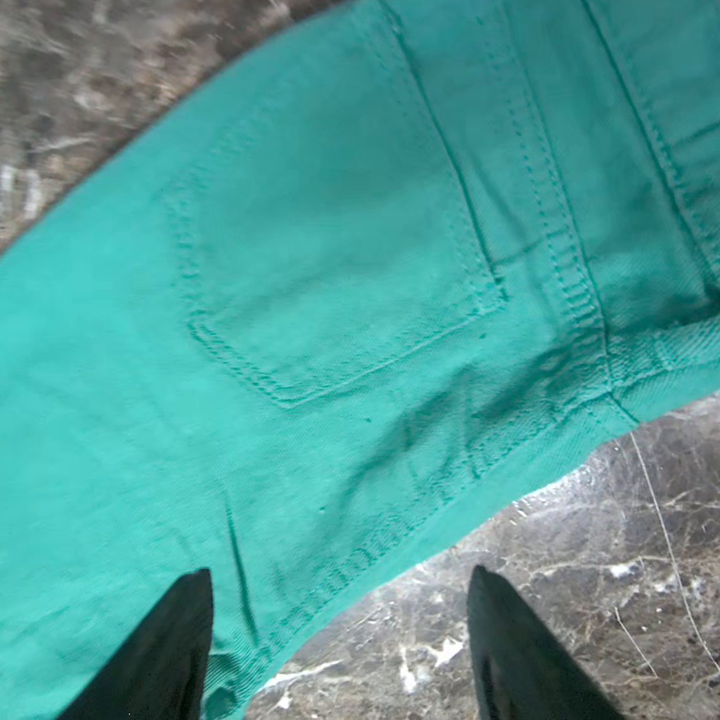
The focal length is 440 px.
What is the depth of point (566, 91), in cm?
17.4
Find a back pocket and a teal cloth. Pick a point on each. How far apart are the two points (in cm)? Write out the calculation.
Back pocket: pixel (334, 266), depth: about 21.1 cm
Teal cloth: pixel (485, 223), depth: about 19.1 cm
Offset in the image plane: about 6.8 cm
Depth offset = 21.1 - 19.1 = 2.0 cm
Straight-line distance = sqrt(offset in the image plane^2 + depth offset^2) = sqrt(6.8^2 + 2.0^2) = 7.1 cm
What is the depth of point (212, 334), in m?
0.230
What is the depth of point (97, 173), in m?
0.229
